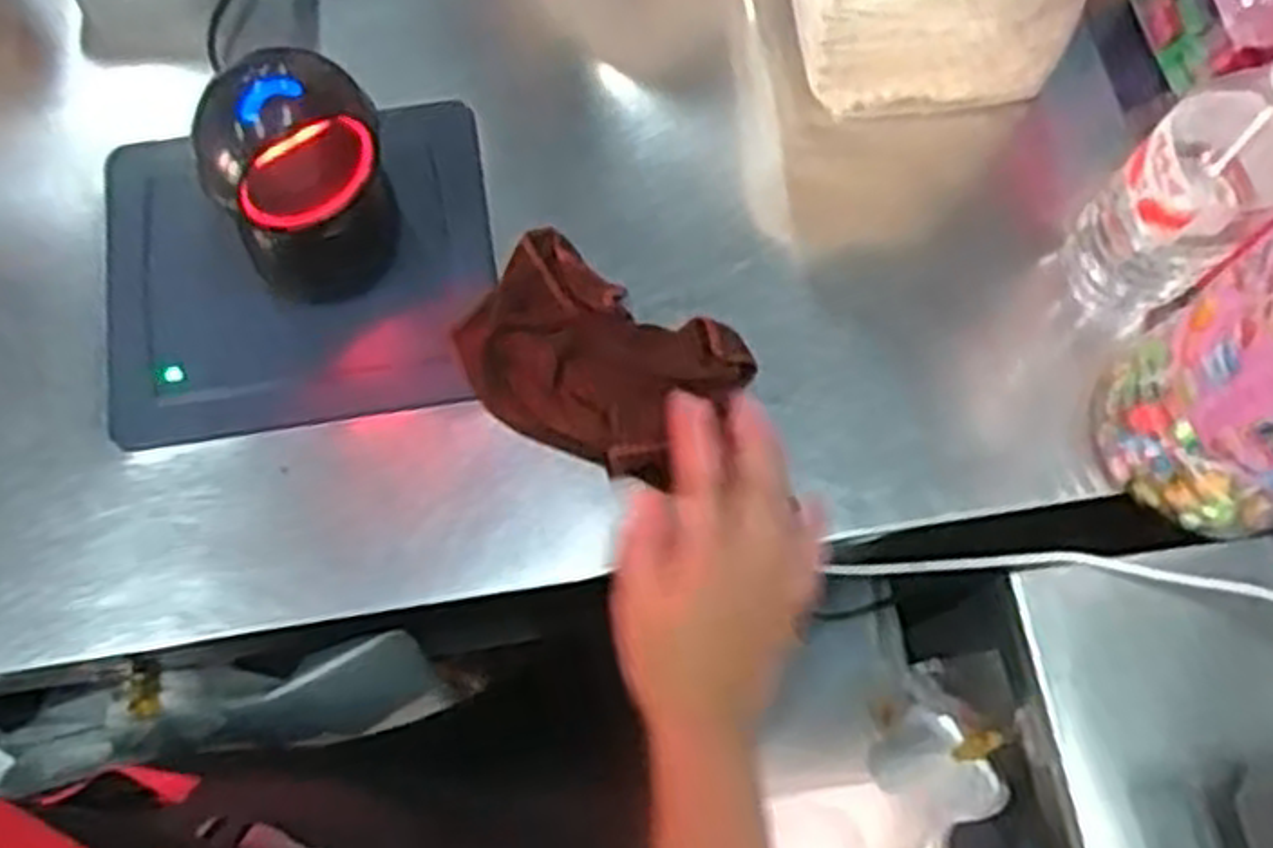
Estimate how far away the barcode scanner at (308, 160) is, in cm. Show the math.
Opposite edges: (295, 48), (295, 301)
Real size ≈ 13.7 cm
Size in pixels = 301 - 48 = 253 px
Focal length ≈ 1190 px
Distance from the camera = focal length * real size / size in pixels = 1190 * 13.7 / 253 = 64.4 cm
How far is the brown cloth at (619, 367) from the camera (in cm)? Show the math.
Opposite edges: (512, 254), (749, 386)
Real size ≈ 15.3 cm
Size in pixels = sqrt((749 - 512)^2 + (386 - 254)^2) = 271 px
Distance from the camera = focal length * real size / size in pixels = 1190 * 15.3 / 271 = 67.2 cm
